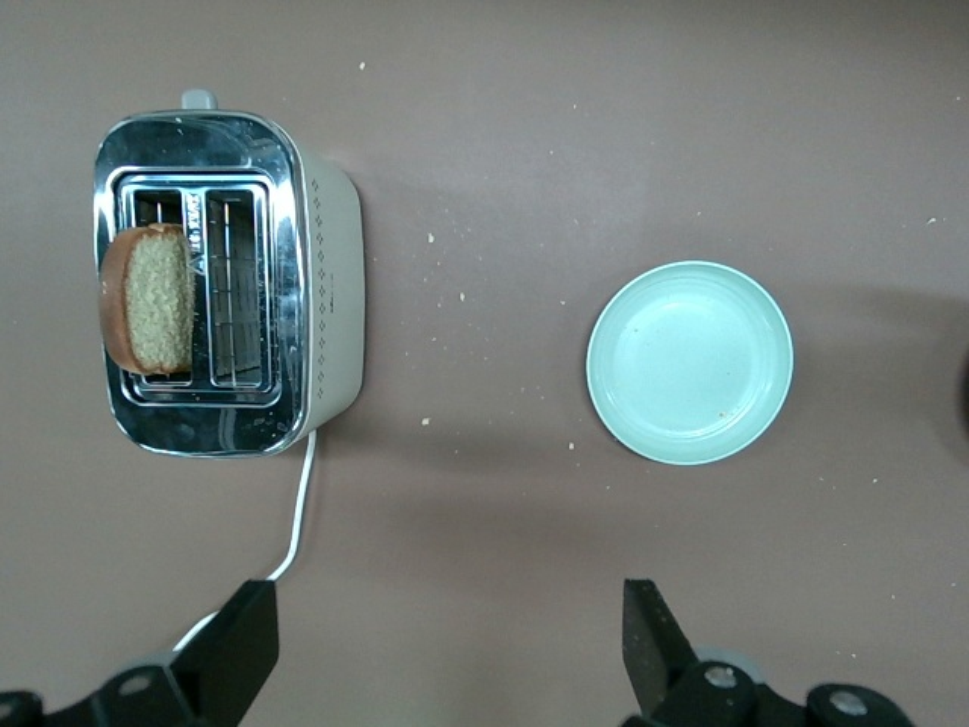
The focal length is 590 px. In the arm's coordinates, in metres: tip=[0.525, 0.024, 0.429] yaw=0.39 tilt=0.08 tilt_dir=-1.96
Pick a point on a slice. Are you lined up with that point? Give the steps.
Slice: at (147, 300)
Where the gripper would land: (504, 369)
Gap right in the picture ≈ -0.232 m
Gap up in the picture ≈ 0.079 m
Picture right, in the arm's axes = (cos(yaw), sin(yaw)) = (cos(0.39), sin(0.39)) = (0.925, 0.380)
Picture up, in the arm's axes = (-sin(yaw), cos(yaw)) = (-0.380, 0.925)
Move = gap right × picture right + gap up × picture up = -0.232 × (0.925, 0.380) + 0.079 × (-0.380, 0.925) = (-0.245, -0.015) m
Goal = tip + move = (0.525, 0.024) + (-0.245, -0.015) = (0.280, 0.009) m
Distance to move = √((-0.245)² + (-0.015)²) = 0.245 m
Lined up (within 0.02 m)? 0.245 ≥ 0.02, so no
